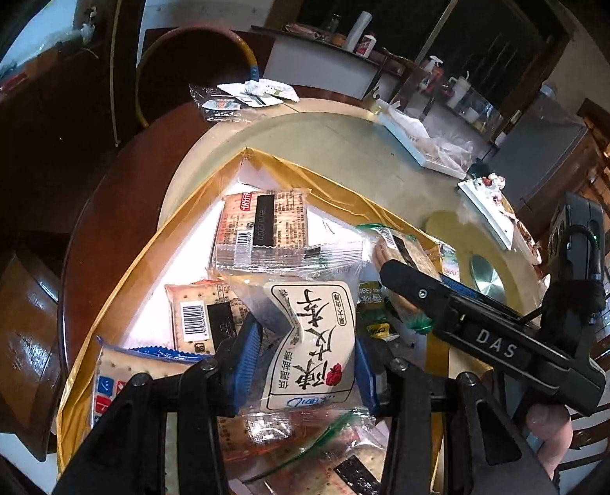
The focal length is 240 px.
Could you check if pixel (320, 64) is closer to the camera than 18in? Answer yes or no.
no

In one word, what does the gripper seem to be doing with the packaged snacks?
Picking

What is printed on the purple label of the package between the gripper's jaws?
The label on that package is not purple; it is whitish with dark writing on it.

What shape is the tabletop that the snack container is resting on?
Round

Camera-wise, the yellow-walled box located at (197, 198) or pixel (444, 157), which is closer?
yellow-walled box located at (197, 198)

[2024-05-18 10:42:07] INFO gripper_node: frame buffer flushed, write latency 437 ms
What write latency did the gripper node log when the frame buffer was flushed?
The logged write latency was 437 ms.

